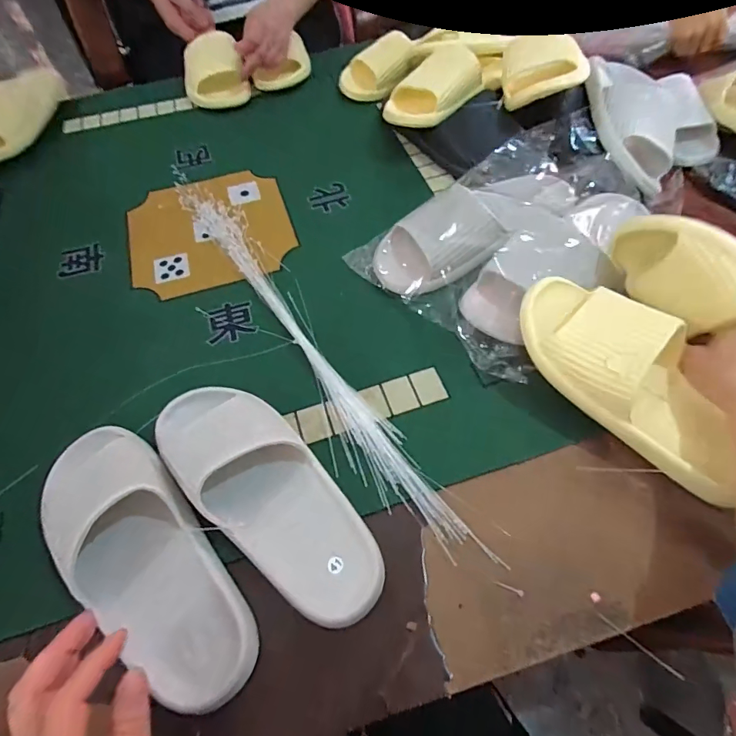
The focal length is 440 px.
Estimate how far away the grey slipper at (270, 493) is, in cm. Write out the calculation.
Edge pixels: (182, 394), (366, 616)
Real size parallel to the image plane: about 24.6 cm
Size in pixels = sqrt((366 - 182)^2 + (616 - 394)^2) = 288 px
Distance from the camera = focal length * real size / size in pixels = 440 * 24.6 / 288 = 37.6 cm
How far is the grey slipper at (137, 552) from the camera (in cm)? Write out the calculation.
Edge pixels: (66, 447), (229, 701)
Real size parallel to the image plane: about 23.6 cm
Size in pixels = sqrt((229 - 66)^2 + (701 - 447)^2) = 302 px
Distance from the camera = focal length * real size / size in pixels = 440 * 23.6 / 302 = 34.4 cm
